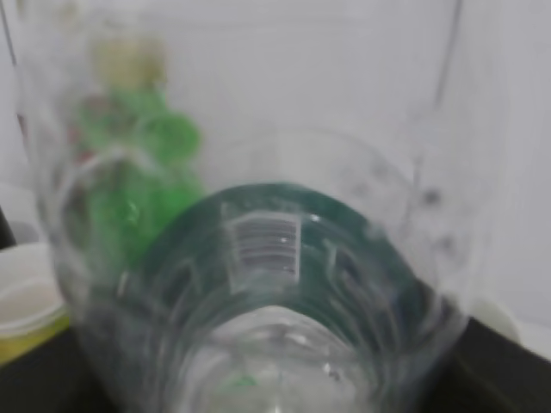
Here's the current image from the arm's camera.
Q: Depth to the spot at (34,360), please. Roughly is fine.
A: approx. 7 cm
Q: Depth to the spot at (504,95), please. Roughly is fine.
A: approx. 29 cm
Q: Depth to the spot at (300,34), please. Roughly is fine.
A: approx. 32 cm
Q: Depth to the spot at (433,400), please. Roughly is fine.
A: approx. 7 cm
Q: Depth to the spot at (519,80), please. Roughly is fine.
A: approx. 28 cm
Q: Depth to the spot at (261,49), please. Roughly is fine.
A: approx. 33 cm
